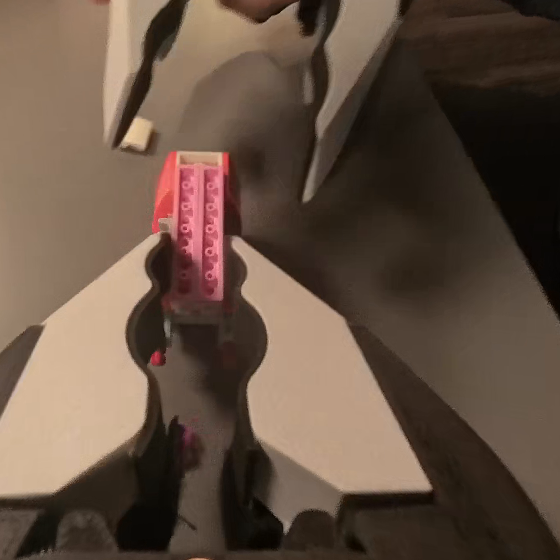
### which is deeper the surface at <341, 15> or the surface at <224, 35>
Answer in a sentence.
The surface at <224, 35> is further.

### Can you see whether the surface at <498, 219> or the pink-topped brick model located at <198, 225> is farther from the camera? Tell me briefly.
Looks like the surface at <498, 219>.

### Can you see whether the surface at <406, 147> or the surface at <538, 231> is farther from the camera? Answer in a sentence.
The farther one is the surface at <538, 231>.

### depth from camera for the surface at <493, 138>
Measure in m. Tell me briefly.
Roughly 0.379 m from the viewpoint.

